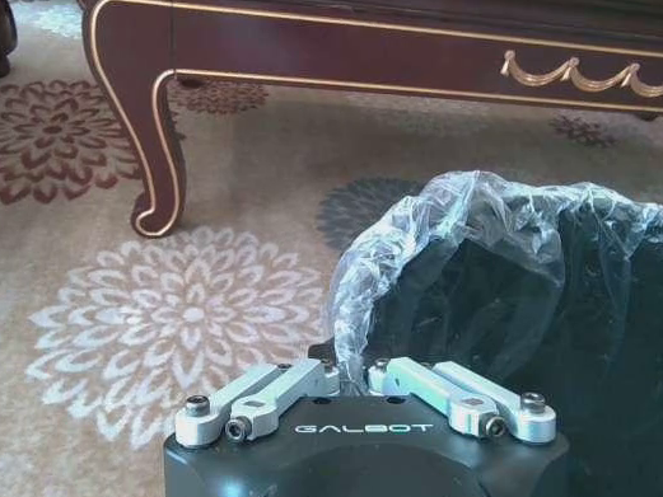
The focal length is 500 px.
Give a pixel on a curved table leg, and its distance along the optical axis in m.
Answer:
(155, 130), 0.783 m

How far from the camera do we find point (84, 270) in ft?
2.709

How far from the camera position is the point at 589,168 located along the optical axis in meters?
1.385

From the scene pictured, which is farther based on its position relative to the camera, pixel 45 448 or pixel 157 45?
pixel 157 45

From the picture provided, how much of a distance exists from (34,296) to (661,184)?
149.6 cm

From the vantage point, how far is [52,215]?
0.919 meters

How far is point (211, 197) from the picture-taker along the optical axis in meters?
1.033

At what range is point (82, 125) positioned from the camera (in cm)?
118.2

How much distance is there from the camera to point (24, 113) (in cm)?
118.5

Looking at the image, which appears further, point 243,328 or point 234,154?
point 234,154

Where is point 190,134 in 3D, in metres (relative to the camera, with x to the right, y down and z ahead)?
(-0.348, -0.282, 1.225)

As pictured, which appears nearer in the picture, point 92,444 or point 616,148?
point 92,444

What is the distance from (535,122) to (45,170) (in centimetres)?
138.2

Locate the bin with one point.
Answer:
[626, 345]

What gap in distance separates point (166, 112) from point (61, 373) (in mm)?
407

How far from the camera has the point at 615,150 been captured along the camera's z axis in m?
1.503

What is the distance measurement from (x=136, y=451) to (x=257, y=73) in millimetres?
541

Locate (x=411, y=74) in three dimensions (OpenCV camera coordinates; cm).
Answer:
(12.4, -27.0, 77.5)

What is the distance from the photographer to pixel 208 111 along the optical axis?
4.388 feet
